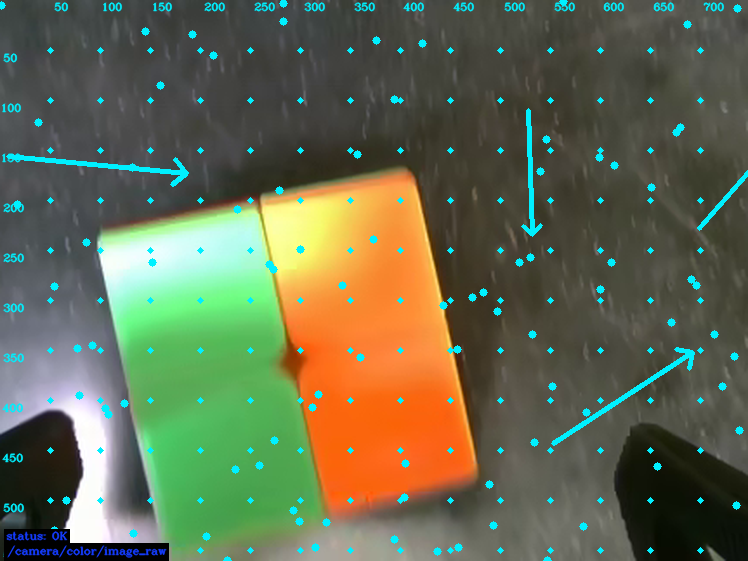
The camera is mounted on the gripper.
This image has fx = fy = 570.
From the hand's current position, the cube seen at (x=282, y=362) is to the left.
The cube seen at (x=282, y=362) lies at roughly one hundred nine millimetres from the camera.
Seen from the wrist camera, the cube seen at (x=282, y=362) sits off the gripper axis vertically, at four millimetres up.
